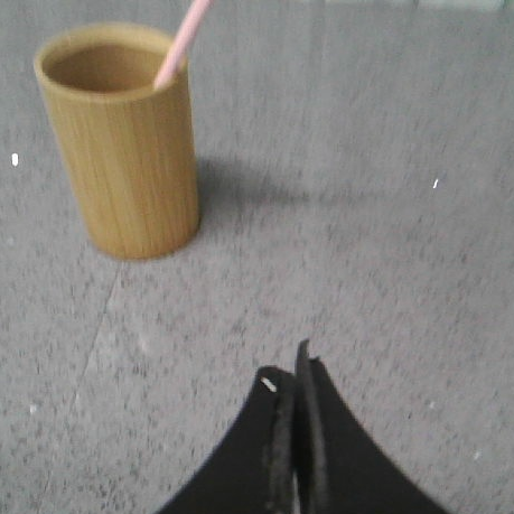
[request] What forward distance along the gripper's axis separates the fingertips from the bamboo holder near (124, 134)? Measure in mm. Digits only.
[reply] 202
[request] Quick one: lateral offset from the jaws to the bamboo holder? Measure in mm.
[reply] left by 89
[request] For the bamboo holder, give the up-or-down offset from the gripper's boresight in the wrist image. Measure in mm.
[reply] up by 27
